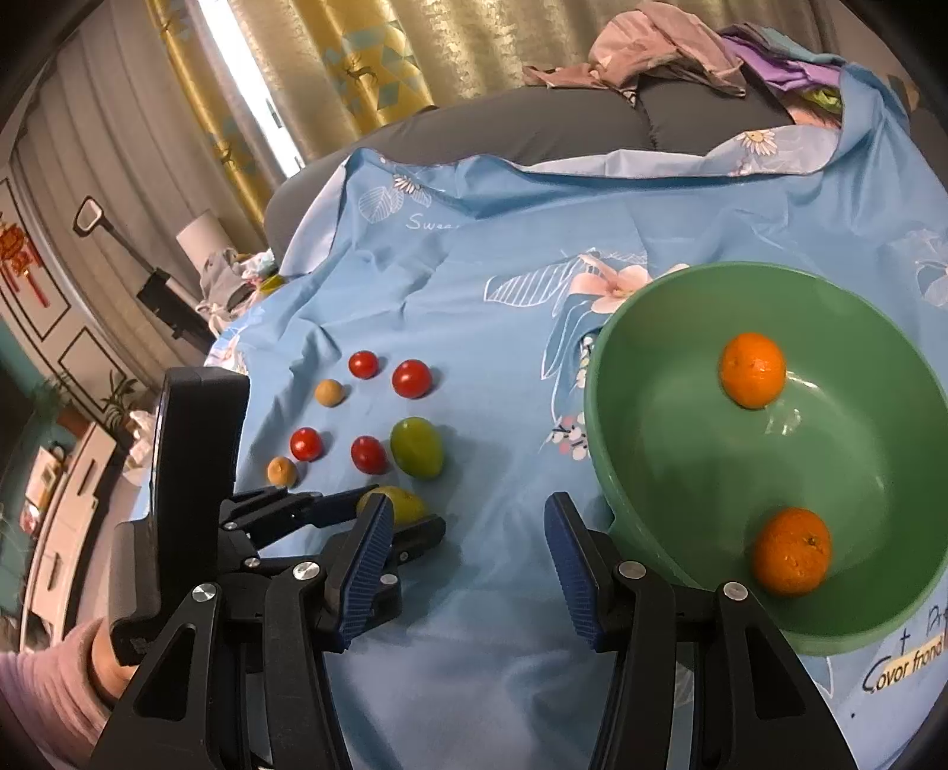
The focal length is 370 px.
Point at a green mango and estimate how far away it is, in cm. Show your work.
Pixel: (416, 442)
Edge pixels: (410, 417), (422, 478)
Span in the image = √((422 − 410)² + (478 − 417)²) = 62 px
Real span ≈ 4.0 cm
Distance = focal length × real span / span in the image = 370 × 4.0 / 62 = 23.9 cm
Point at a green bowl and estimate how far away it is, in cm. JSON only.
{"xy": [692, 471], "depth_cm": 17.2}
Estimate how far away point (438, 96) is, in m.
0.732
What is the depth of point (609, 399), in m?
0.158
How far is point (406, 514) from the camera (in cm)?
19.0
